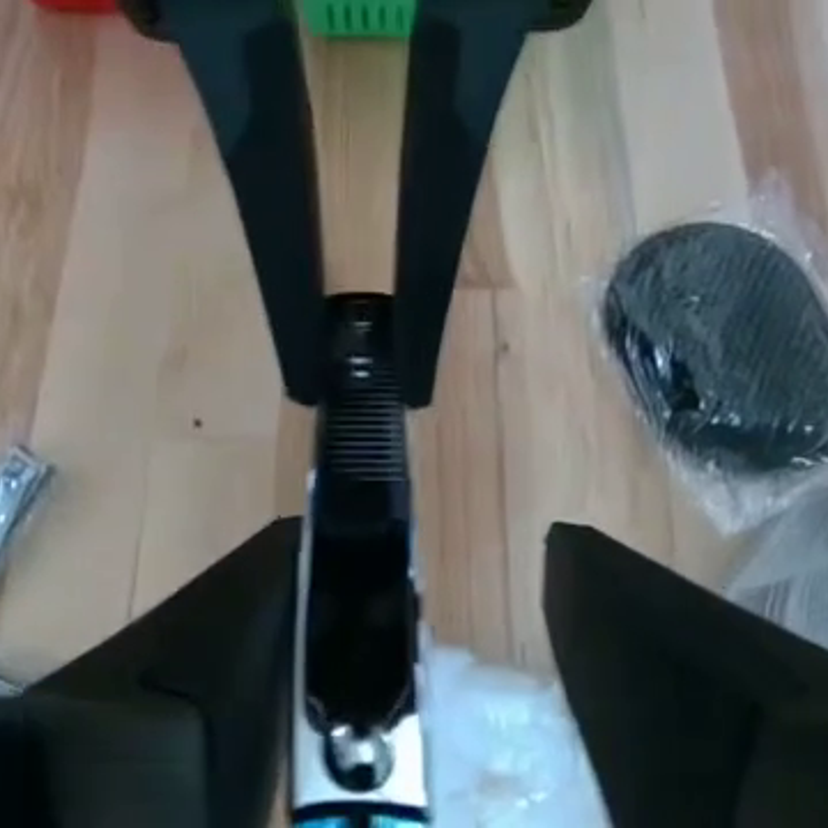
- The barcode label: still ahead of the fingertips after they advance 4 cm in the direction they face?
[a] Yes
[b] No
- a
- Lateral offset, tool tip to the barcode label?
[a] 9.4 cm right
[b] 9.4 cm left
- a
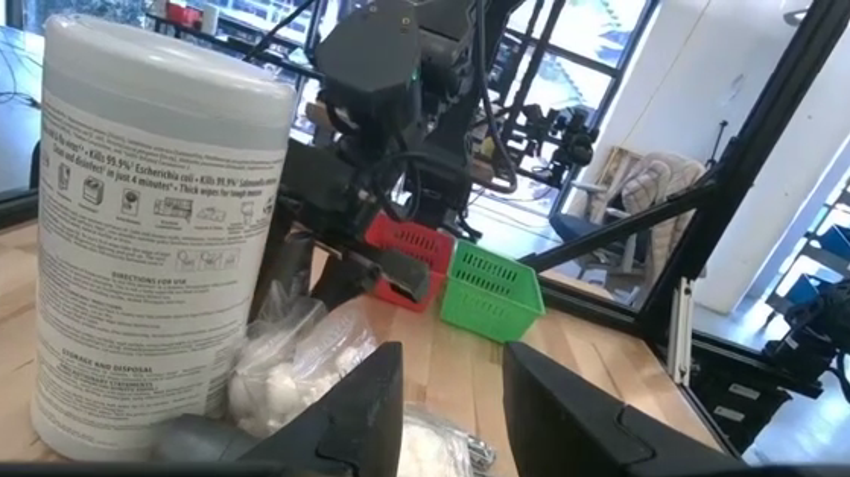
- The green tray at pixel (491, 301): still ahead of the fingertips after they advance 56 cm in the direction they face?
[a] Yes
[b] No
- b
- Lateral offset, tool tip to the green tray?
[a] 7.1 cm right
[b] 7.1 cm left
- a
